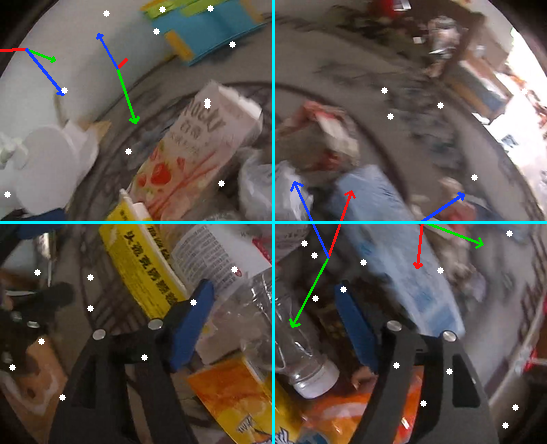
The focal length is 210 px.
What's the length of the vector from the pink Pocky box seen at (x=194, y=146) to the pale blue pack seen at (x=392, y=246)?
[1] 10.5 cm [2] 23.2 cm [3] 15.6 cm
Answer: 3
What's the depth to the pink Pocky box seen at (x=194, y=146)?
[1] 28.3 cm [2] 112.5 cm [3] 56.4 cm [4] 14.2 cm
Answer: 4
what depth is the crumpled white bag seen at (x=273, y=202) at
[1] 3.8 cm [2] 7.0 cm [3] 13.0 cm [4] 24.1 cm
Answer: 3
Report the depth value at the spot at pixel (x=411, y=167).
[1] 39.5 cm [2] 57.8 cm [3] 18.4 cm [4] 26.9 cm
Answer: 3
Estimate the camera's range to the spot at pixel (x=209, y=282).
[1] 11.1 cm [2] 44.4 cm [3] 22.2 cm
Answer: 1
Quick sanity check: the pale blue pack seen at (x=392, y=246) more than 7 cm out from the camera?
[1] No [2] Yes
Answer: 2
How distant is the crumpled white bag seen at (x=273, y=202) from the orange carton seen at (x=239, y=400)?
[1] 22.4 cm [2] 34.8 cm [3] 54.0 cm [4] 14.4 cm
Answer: 4
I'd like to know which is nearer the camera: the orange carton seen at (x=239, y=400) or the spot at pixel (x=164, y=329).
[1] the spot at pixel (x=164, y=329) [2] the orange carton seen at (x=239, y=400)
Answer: 1
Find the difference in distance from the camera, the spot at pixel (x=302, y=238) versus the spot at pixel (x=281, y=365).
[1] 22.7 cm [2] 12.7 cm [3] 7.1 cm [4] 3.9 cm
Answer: 4
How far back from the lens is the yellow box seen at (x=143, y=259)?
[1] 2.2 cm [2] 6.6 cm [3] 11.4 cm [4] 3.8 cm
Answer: 3
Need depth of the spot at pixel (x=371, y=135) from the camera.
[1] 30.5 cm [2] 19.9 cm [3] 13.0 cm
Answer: 2
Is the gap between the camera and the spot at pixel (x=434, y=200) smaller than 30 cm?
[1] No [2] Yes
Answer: 2
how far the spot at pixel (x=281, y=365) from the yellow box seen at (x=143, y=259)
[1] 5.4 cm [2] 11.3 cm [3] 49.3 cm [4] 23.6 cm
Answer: 2
